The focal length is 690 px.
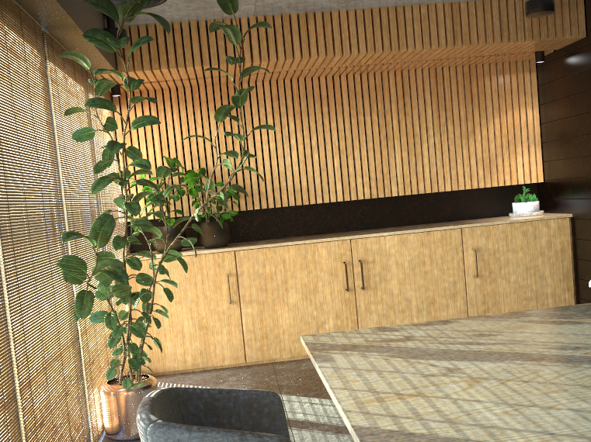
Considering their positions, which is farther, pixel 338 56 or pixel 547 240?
pixel 547 240

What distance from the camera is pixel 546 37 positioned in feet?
22.8

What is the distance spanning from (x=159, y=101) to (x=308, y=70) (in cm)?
170

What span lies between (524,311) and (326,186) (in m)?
4.00

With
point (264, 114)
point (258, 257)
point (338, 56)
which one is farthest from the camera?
point (264, 114)

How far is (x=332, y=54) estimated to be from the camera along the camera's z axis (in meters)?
6.74

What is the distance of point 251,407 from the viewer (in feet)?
10.6

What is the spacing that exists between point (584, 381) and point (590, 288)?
5049 mm

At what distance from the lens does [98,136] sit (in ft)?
21.5

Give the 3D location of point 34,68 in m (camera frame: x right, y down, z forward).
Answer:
(-1.69, -0.99, 4.49)

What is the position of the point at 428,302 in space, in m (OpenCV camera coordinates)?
(1.44, 0.89, 7.44)

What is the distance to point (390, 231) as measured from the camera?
7.48 m

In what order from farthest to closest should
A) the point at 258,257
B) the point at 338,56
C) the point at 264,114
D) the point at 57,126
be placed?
the point at 264,114 > the point at 258,257 > the point at 338,56 > the point at 57,126

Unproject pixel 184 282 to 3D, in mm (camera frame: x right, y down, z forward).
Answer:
(-1161, 646, 7175)

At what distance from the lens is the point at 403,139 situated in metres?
7.98

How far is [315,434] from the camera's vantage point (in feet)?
16.4

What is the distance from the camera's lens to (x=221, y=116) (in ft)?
17.0

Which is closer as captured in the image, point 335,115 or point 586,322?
point 586,322

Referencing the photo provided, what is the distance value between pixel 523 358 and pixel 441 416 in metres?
0.85

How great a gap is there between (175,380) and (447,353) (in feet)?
13.9

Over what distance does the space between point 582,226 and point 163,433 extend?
19.6 ft

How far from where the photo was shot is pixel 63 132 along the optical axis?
16.7 ft

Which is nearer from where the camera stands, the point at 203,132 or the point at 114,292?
the point at 114,292
